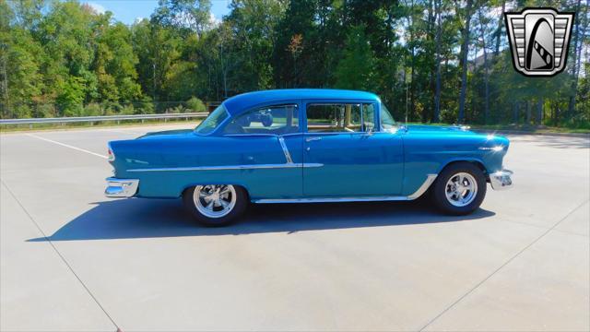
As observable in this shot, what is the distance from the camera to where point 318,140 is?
17.1 feet

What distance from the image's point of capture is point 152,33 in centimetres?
5219

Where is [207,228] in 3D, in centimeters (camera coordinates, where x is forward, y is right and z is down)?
(519, -103, 74)

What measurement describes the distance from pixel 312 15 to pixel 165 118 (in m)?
18.3

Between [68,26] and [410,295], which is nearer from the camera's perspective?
[410,295]

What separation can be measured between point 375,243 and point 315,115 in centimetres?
183

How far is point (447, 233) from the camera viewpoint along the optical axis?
4883mm

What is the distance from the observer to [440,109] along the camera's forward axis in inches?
1384

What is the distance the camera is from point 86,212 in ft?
19.7

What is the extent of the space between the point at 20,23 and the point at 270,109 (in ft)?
163

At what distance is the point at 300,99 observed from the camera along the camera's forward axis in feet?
17.5

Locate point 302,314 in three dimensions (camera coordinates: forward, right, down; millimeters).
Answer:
(3137, 56, 1058)

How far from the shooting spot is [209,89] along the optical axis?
161 feet

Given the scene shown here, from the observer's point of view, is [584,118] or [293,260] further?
[584,118]

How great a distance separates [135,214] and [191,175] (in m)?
1.37

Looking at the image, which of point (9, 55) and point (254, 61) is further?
point (254, 61)

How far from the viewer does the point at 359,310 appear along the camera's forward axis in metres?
3.18

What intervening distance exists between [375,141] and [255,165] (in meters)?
1.47

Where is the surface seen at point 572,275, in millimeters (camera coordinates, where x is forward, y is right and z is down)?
(3766, 2385, 937)

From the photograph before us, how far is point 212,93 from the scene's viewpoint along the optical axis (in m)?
49.4

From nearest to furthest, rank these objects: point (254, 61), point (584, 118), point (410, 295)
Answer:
1. point (410, 295)
2. point (584, 118)
3. point (254, 61)

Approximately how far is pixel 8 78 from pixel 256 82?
2315 centimetres

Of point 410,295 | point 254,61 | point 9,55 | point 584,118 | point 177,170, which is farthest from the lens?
point 254,61
